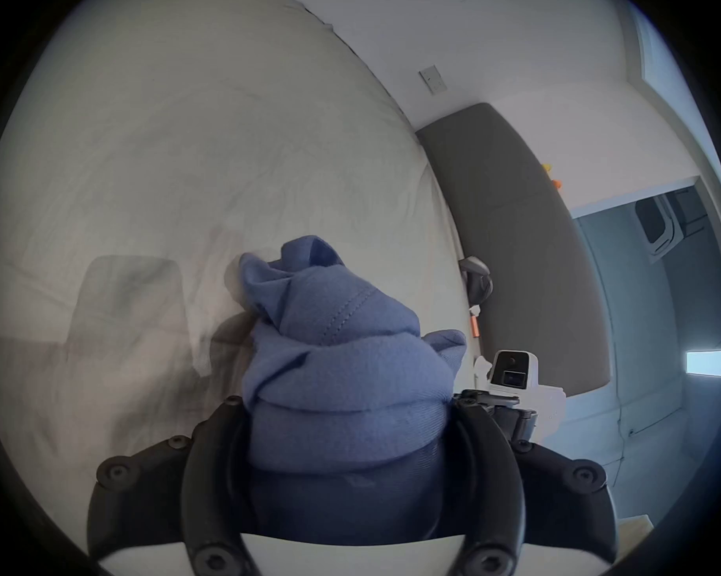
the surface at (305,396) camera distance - 70 millimetres
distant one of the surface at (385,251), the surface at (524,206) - the surface at (524,206)
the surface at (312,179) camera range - 169 millimetres
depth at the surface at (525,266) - 658 millimetres
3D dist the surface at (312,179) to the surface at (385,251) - 113 millimetres
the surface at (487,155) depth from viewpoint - 815 millimetres
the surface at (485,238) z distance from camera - 771 millimetres
